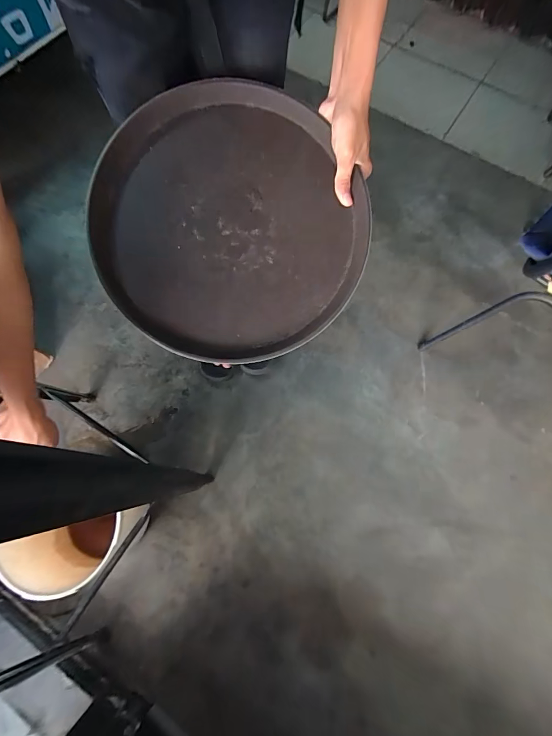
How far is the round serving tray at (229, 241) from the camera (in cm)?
43.0
